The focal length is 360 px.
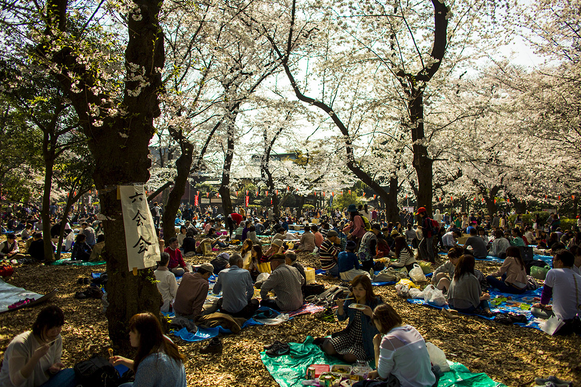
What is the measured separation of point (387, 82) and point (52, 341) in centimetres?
1405

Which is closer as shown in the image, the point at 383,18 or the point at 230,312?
the point at 230,312

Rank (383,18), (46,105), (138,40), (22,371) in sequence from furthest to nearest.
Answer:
(383,18)
(46,105)
(138,40)
(22,371)

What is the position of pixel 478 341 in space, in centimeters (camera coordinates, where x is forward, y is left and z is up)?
(474, -250, -197)

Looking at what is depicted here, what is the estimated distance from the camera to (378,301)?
3.78 meters

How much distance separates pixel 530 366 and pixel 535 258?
29.0ft

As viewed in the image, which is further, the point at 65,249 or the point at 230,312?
the point at 65,249

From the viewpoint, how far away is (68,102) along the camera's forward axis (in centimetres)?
945

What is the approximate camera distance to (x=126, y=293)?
4121 millimetres

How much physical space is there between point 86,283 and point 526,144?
18709 millimetres

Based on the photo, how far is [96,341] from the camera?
182 inches

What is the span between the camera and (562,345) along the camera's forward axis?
4.54 m

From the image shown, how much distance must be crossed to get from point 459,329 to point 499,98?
1710cm

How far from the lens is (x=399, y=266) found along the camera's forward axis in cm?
864

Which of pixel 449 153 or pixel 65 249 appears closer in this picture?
pixel 65 249

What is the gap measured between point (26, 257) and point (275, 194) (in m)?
15.6

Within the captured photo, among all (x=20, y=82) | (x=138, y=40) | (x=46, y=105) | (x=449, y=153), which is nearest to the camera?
(x=138, y=40)

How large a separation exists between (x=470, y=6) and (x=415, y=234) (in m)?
7.55

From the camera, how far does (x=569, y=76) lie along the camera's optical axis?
39.5 feet

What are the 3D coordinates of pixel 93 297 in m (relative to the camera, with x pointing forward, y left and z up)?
(6.77, 3.69, -1.96)

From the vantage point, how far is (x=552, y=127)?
12.7 m

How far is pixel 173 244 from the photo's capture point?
8099 mm

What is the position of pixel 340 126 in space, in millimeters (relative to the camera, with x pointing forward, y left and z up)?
(12880, -1813, 2407)
